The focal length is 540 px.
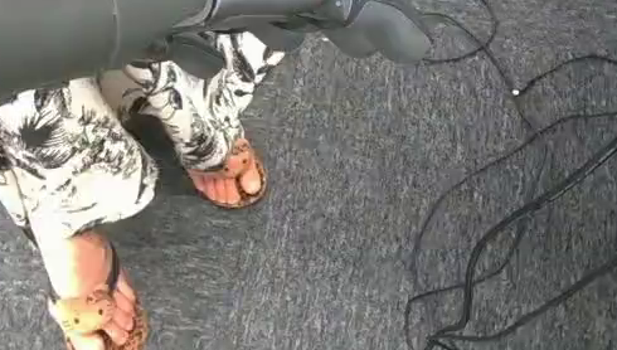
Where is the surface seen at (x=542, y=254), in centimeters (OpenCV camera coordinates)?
(30.2, 10.4, 69.5)

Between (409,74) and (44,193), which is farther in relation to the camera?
(409,74)

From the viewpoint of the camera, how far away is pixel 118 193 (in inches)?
20.57

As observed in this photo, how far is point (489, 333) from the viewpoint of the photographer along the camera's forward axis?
0.660 m

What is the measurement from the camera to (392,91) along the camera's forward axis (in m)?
0.802

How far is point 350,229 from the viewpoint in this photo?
0.725 meters

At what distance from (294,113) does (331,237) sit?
0.195m

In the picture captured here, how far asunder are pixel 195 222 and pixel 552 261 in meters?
0.475

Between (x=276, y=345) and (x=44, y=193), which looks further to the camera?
(x=276, y=345)

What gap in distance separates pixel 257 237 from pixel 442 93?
339mm

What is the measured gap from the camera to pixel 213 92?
0.706m

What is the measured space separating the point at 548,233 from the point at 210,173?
44.8 cm

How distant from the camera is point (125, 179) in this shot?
1.704 feet

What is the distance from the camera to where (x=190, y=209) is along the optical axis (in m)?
0.753

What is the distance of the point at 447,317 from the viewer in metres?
0.674

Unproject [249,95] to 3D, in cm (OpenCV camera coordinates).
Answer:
(-8.7, -11.8, 81.3)

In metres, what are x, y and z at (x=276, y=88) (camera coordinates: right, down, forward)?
(-0.048, -0.128, 0.817)

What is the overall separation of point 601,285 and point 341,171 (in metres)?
0.364

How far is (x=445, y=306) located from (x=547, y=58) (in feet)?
1.325

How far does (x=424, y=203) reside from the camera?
733 mm

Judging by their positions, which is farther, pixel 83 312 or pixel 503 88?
pixel 503 88
